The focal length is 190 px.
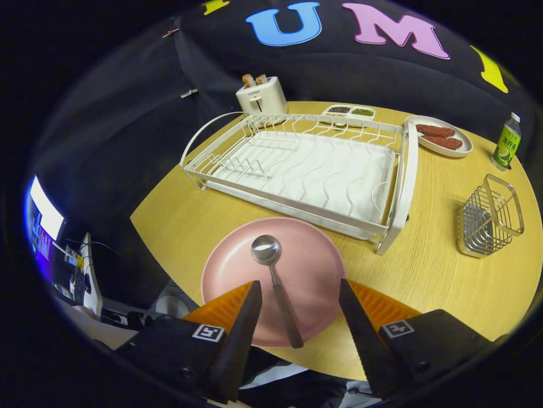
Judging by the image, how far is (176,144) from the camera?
0.782 m

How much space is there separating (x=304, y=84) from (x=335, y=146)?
49.1 centimetres

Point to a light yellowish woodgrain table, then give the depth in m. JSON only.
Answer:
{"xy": [443, 271], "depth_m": 0.154}

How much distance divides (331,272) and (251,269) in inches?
4.42

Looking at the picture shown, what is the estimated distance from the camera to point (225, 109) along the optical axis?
836 mm

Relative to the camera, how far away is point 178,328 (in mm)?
62

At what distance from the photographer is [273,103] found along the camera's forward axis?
18.32 inches

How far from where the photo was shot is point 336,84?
1.805 ft

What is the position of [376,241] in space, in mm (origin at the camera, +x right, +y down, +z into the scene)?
(138, 56, 214)

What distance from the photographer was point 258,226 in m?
0.277

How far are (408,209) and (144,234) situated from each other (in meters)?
0.533

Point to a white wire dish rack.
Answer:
[301, 170]

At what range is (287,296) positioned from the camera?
20.7 cm

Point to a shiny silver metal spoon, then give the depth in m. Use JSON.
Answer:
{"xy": [273, 271], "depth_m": 0.233}

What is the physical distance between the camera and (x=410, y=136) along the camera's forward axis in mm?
156

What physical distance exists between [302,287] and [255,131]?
0.480 m

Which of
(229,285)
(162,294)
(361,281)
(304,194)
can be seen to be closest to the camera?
(361,281)

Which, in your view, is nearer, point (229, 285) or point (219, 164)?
point (229, 285)

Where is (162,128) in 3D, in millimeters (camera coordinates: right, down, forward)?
(-523, -399, 686)

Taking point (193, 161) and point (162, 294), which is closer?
point (193, 161)
